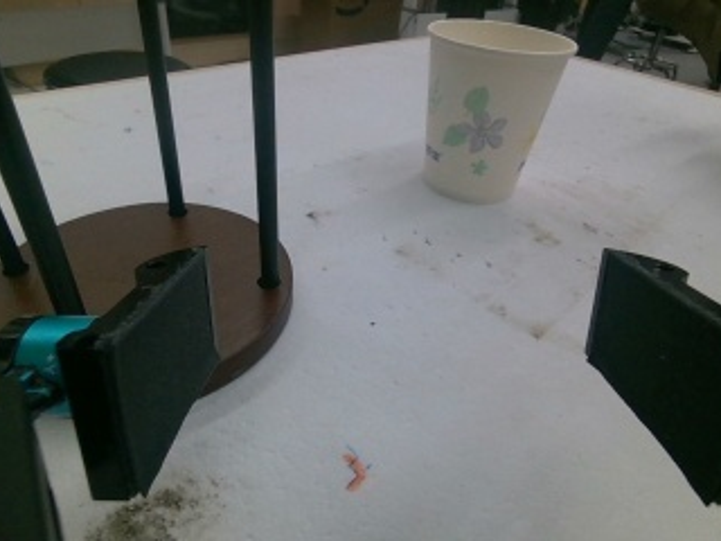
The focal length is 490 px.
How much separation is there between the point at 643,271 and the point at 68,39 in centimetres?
187.8

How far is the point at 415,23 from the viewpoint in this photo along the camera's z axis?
2.06 meters

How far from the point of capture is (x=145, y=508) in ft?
0.40

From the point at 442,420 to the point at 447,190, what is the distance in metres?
0.15

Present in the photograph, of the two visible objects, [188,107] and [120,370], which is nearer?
[120,370]

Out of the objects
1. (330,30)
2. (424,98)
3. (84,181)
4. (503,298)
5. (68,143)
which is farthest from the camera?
(330,30)

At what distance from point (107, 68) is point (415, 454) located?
3.949ft

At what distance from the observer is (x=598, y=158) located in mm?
339

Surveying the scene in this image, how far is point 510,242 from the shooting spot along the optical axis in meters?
0.24

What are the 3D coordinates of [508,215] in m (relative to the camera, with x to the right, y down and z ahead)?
(0.079, -0.030, 0.262)

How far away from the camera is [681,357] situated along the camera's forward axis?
0.246 feet

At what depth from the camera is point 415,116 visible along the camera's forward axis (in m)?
0.38

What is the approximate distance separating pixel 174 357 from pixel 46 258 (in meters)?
0.05

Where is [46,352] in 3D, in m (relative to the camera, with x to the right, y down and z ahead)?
(-0.047, 0.012, 0.073)

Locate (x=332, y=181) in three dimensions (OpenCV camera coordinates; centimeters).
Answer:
(-1.6, -5.0, 27.4)

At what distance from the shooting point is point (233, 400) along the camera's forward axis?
0.15m

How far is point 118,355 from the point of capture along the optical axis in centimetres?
6.4

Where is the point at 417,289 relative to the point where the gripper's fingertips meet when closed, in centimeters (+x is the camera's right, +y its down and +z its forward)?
(1.5, 0.0, 9.0)

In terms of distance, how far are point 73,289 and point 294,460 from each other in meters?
0.07

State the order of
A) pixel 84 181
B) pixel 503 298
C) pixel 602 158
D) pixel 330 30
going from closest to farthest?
pixel 503 298 < pixel 84 181 < pixel 602 158 < pixel 330 30

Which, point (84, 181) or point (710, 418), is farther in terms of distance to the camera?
point (84, 181)

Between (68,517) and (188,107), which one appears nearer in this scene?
(68,517)

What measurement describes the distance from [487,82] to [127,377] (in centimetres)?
21.3

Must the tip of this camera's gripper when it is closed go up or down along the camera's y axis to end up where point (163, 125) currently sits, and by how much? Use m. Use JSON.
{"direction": "up", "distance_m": 0.064}

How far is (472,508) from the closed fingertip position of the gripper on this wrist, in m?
0.06

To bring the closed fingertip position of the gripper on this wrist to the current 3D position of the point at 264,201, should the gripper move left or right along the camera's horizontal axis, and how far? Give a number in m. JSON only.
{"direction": "left", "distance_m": 0.040}

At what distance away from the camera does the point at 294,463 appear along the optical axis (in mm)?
136
